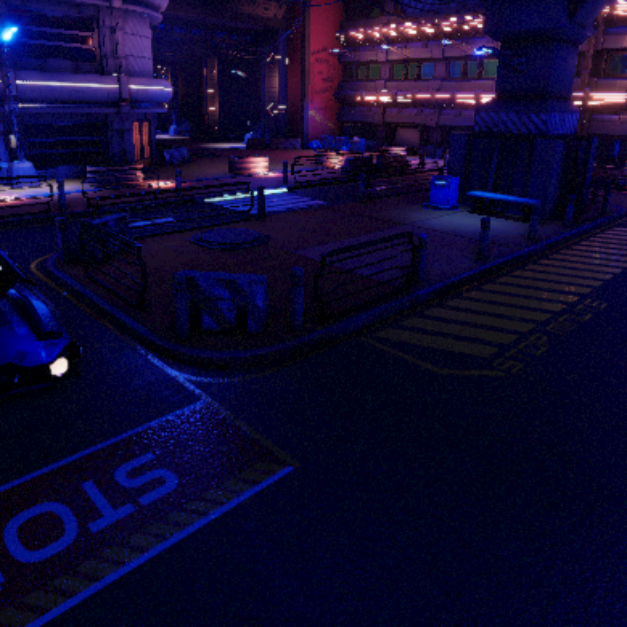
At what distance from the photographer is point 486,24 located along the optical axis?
17313mm

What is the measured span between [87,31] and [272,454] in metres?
24.1

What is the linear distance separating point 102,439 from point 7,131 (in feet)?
67.4

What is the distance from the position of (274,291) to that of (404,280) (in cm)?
292

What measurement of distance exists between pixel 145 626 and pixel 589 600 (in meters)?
3.57

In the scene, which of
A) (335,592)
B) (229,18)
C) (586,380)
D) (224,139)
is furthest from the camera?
(224,139)

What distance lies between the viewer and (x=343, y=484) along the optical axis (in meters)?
5.72

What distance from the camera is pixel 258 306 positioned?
27.9 ft

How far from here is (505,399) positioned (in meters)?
7.32

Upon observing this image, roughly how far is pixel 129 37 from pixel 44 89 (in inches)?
209

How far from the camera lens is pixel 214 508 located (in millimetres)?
5376

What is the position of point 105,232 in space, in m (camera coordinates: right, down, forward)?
(-3.94, -1.58, 9.62)

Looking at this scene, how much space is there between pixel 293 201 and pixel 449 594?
17.5m

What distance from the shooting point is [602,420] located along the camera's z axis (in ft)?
22.7

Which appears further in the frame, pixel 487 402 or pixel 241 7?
pixel 241 7

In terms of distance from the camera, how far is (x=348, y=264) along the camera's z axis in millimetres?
12236

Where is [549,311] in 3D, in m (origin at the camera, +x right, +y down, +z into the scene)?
(4.71, -0.11, 10.33)

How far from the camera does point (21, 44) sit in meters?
20.8

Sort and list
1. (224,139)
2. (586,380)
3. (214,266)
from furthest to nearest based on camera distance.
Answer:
(224,139) → (214,266) → (586,380)

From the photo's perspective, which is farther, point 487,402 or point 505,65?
point 505,65

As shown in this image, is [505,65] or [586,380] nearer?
[586,380]

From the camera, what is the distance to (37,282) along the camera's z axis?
1120 centimetres

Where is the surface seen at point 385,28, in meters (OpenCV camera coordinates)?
(5.37, -21.47, 36.14)
